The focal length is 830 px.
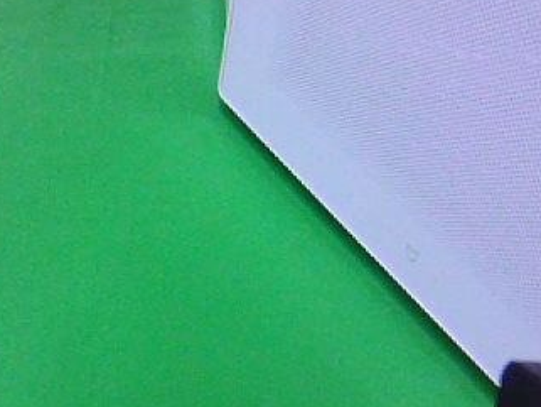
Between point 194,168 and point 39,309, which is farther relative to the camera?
point 194,168

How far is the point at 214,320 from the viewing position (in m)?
0.443

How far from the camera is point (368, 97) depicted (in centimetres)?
42.5

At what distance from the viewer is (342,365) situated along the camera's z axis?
43.6cm

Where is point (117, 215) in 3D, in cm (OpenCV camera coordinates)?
(-9.0, 0.7, 48.3)

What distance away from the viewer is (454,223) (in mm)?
411

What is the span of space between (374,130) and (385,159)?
0.016 m

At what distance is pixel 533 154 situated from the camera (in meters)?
0.357

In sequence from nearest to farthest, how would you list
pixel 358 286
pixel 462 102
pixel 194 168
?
pixel 462 102, pixel 358 286, pixel 194 168

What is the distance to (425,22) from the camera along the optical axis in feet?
1.232

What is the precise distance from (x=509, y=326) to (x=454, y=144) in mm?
91

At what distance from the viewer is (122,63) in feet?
1.890

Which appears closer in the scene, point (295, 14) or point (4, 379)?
point (4, 379)

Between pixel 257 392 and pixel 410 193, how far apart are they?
12.5 cm

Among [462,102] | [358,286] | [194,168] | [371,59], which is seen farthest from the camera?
[194,168]

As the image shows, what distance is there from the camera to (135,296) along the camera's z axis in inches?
17.56

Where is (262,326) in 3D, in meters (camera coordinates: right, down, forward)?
(-0.005, 0.065, 0.444)

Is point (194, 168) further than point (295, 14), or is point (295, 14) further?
point (194, 168)

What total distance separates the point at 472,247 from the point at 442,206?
0.077 feet

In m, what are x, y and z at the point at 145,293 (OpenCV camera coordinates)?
(-0.068, 0.049, 0.449)

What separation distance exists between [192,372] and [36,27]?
0.303m

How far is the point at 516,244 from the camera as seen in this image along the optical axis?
0.383m

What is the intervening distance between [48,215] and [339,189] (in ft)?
0.554
